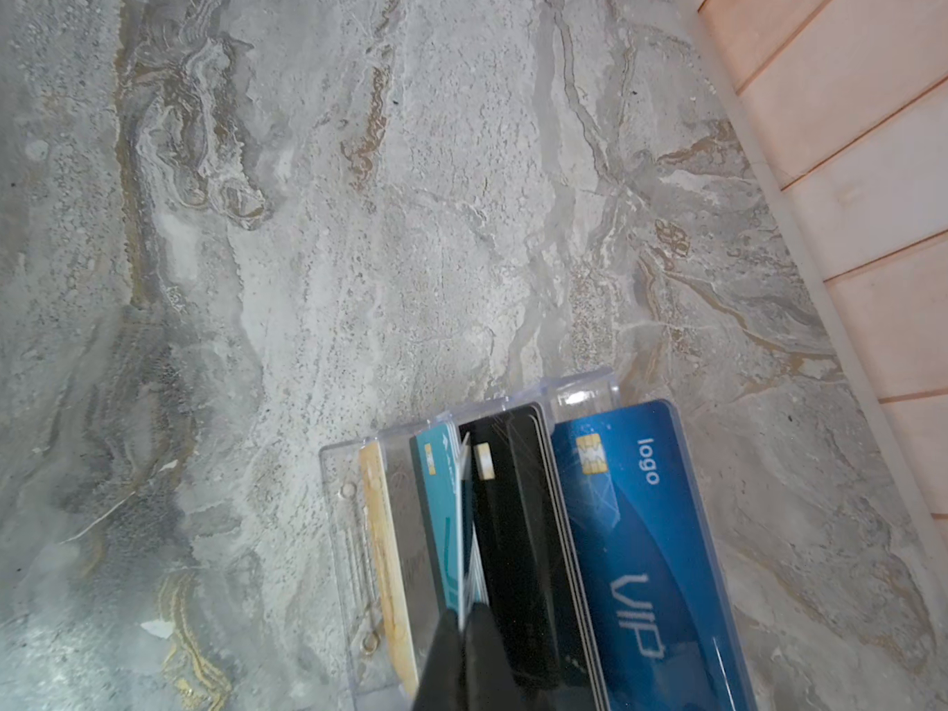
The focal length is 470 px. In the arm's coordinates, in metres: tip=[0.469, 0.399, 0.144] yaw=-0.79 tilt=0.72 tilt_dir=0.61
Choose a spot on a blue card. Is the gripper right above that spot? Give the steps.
Blue card: pixel (670, 653)
Spot straight below the gripper: (414, 550)
Gap right in the image ≈ 0.064 m
Gap up in the image ≈ -0.015 m
Image right, in the arm's axes = (cos(yaw), sin(yaw)) = (cos(-0.79), sin(-0.79)) = (0.704, -0.710)
Image up, in the arm's axes = (-sin(yaw), cos(yaw)) = (0.710, 0.704)
Move = gap right × image right + gap up × image up = 0.064 × (0.704, -0.710) + (-0.015) × (0.710, 0.704) = (0.034, -0.056) m
Target = tip + move = (0.469, 0.399) + (0.034, -0.056) = (0.503, 0.343) m
Length of the move = √(0.034² + (-0.056)²) = 0.066 m
Lined up (within 0.02 m)? 0.066 ≥ 0.02, so no
